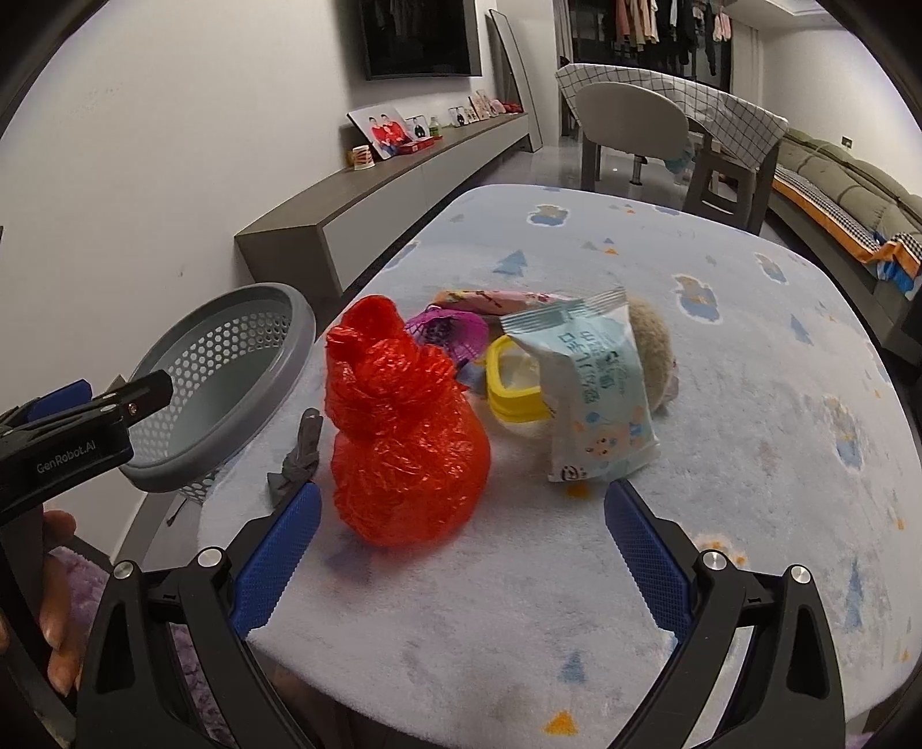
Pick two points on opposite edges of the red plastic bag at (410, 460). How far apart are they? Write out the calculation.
Physical span ~ 11.3 cm
Endpoints: (396, 308), (418, 546)
Span in pixels = sqrt((418 - 396)**2 + (546 - 308)**2) = 239 px
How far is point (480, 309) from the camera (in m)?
0.27
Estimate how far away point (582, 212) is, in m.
0.45
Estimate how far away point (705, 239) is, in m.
0.40
